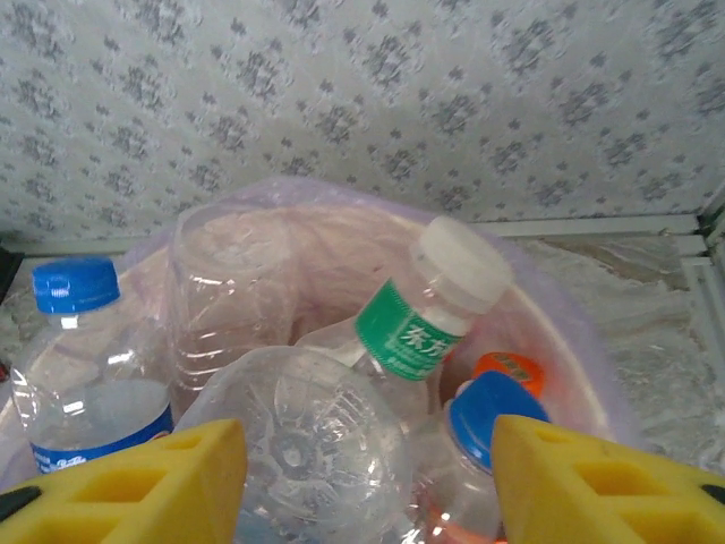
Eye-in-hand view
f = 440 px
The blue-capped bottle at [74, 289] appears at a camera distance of 17.7 centimeters.
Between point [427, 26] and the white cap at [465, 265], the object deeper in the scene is point [427, 26].
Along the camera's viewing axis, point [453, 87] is 39.5 centimeters out.
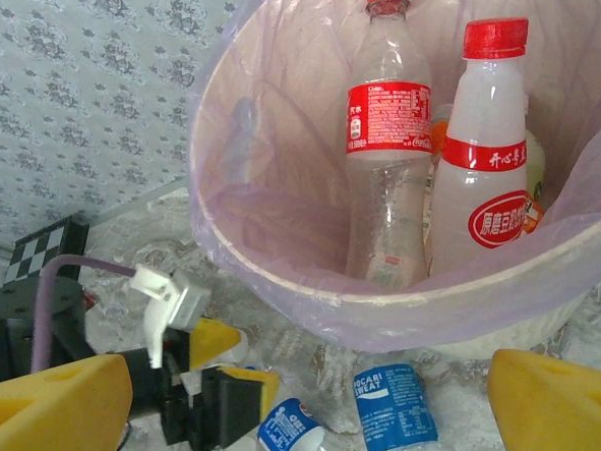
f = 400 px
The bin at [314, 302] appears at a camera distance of 17.4 centimeters.
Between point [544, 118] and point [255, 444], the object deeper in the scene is point [255, 444].
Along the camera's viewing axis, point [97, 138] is 66.4 centimeters out.
